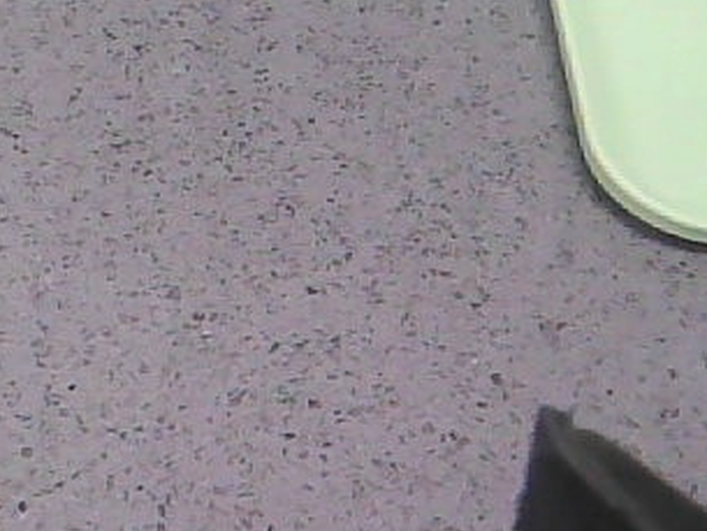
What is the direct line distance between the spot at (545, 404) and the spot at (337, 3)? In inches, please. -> About 5.9 in
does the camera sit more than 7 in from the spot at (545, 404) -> Yes
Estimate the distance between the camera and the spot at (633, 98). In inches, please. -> About 14.1 in
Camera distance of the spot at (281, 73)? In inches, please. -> About 13.6 in
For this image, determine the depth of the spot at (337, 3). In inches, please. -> About 14.4 in
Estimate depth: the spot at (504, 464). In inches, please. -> About 11.1 in
